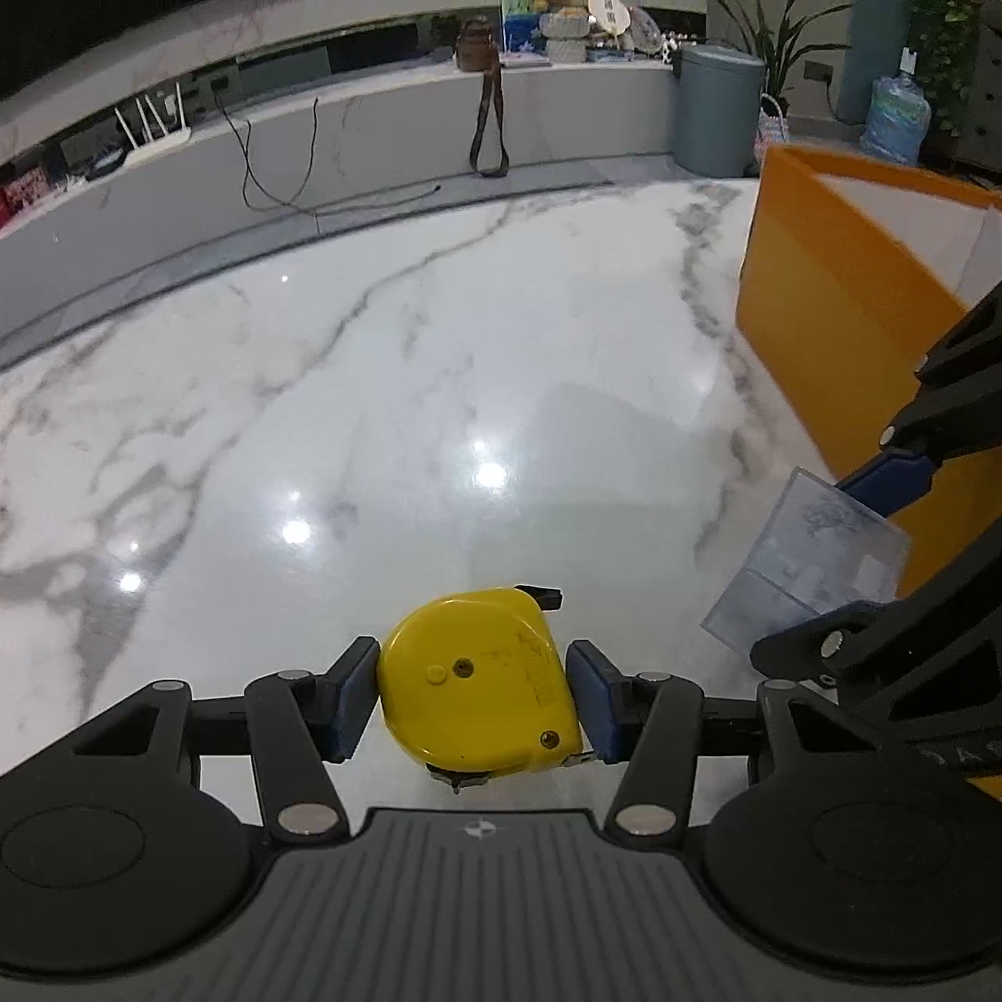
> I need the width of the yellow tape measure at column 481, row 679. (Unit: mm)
46 millimeters
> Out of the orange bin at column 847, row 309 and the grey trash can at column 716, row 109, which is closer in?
The orange bin
